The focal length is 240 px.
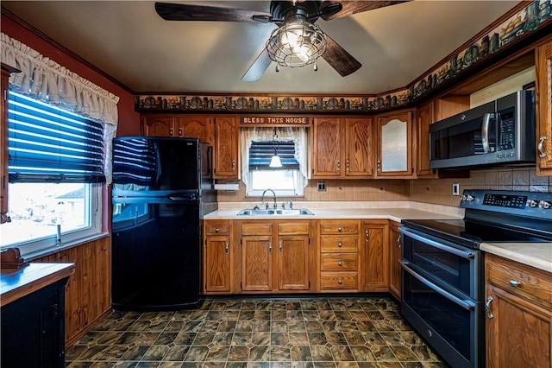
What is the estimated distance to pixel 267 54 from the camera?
1.56 m

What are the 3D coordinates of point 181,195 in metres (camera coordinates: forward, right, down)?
(2.30, -0.90, 0.11)

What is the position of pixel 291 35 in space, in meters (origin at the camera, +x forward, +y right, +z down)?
(1.26, 0.08, -0.77)

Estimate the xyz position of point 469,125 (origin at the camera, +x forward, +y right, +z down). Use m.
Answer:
(1.76, 1.42, -0.43)

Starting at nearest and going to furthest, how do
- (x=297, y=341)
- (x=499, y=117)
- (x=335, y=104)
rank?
(x=499, y=117) < (x=297, y=341) < (x=335, y=104)

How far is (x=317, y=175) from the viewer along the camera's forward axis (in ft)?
9.49

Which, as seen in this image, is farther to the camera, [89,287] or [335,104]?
[335,104]

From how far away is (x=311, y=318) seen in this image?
2.21 m

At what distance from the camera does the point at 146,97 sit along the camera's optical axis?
275 cm

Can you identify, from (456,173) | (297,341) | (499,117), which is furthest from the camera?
(456,173)

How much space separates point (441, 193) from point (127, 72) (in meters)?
3.42

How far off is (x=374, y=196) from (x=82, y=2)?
324 cm

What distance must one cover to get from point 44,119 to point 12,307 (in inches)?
50.5

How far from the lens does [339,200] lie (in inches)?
124

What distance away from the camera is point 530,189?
1693mm

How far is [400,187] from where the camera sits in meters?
3.16

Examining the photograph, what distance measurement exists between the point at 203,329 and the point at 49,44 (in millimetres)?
2490

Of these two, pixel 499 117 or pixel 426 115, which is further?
pixel 426 115

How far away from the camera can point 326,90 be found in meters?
2.70

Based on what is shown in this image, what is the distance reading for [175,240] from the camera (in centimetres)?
232

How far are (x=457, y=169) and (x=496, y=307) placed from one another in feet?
4.38

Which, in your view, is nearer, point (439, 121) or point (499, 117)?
point (499, 117)

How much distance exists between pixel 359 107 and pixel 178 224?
2.37 m
